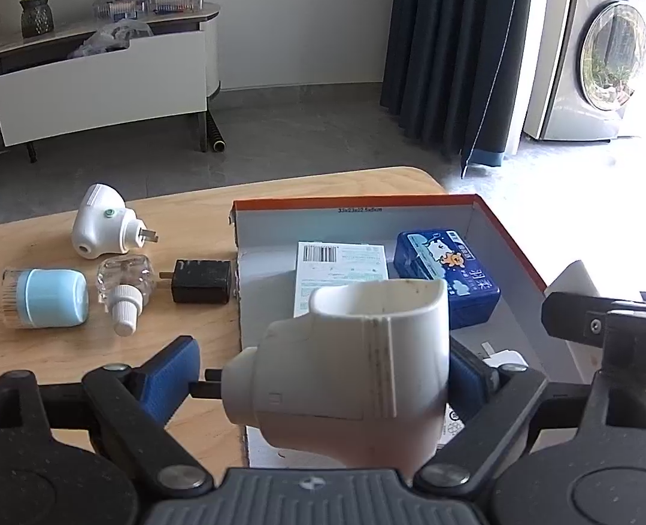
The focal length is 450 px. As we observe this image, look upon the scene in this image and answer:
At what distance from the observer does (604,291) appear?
14.6 cm

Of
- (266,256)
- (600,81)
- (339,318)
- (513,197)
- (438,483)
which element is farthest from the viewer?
(600,81)

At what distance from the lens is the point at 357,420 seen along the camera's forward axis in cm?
10.3

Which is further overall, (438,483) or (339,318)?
(339,318)

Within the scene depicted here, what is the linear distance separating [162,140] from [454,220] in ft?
3.994

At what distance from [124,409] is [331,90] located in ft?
5.723

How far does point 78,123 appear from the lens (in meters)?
1.010

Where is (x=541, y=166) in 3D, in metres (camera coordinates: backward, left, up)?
(-1.436, -0.781, 0.334)

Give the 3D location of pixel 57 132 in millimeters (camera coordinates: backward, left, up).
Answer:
(-1003, 705, 339)

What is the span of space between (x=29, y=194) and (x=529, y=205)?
148.6 centimetres

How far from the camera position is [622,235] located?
116.2cm

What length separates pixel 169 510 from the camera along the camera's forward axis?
52mm

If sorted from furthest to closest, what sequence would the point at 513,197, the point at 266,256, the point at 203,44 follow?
the point at 513,197, the point at 203,44, the point at 266,256

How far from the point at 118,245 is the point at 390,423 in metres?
0.322

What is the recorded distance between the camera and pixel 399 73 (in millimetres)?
1485

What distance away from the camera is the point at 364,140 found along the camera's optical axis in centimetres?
144.5

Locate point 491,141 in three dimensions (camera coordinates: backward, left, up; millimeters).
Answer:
(-1248, -511, 360)

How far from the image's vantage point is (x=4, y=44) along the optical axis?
942 mm

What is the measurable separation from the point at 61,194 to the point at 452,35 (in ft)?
4.061

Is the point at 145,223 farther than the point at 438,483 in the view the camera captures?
Yes

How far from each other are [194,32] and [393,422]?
112.4 cm

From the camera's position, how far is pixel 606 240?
3.712ft
